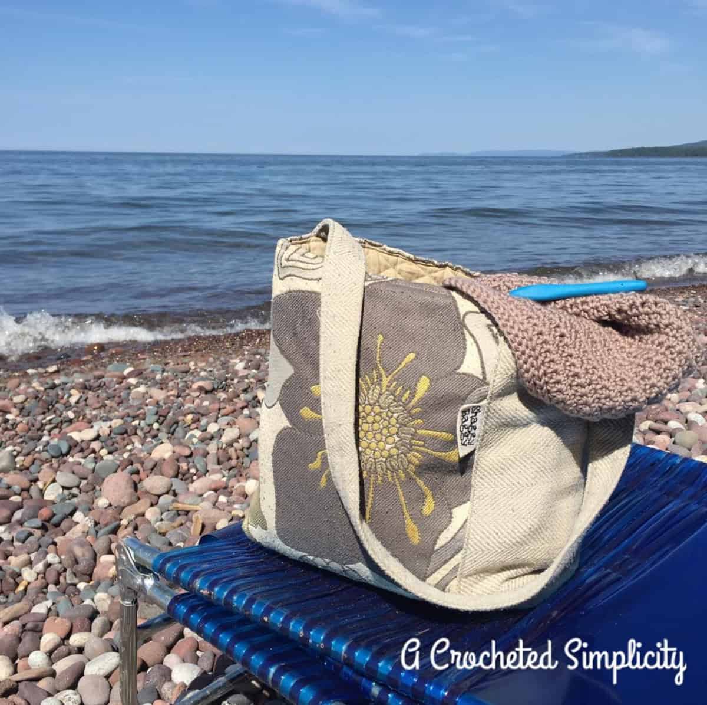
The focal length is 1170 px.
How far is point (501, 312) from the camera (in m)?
1.045
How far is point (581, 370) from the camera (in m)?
1.029
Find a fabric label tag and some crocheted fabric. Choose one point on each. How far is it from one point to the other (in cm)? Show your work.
Fabric label tag: pixel (469, 427), depth ≈ 106.2 cm
Crocheted fabric: pixel (588, 344), depth ≈ 105.5 cm
Offset in the image plane ≈ 13.1 cm
Depth offset = 106.2 - 105.5 = 0.7 cm
Total distance = √(offset in the image plane² + depth offset²) = √(13.1² + 0.7²) = 13.1 cm
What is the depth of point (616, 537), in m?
1.296
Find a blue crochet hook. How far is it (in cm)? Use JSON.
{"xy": [578, 290], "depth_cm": 109.8}
